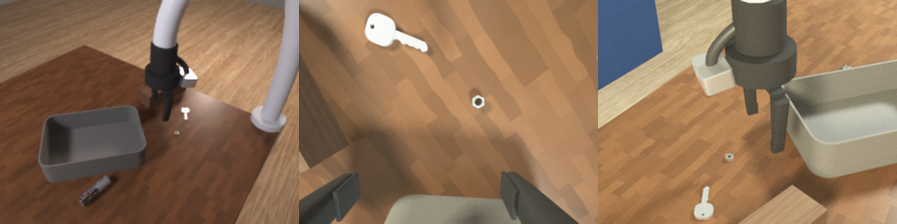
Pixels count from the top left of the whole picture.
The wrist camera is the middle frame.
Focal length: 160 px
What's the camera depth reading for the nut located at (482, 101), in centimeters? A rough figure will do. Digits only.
14
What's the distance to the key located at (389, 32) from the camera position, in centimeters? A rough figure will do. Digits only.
13
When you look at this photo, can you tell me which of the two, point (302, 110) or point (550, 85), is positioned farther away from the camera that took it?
point (550, 85)
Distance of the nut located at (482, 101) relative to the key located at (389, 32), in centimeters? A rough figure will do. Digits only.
9
